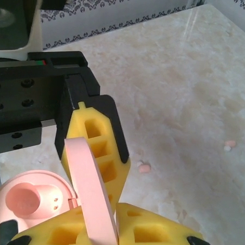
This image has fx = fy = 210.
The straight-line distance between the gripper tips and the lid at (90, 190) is 32 mm.
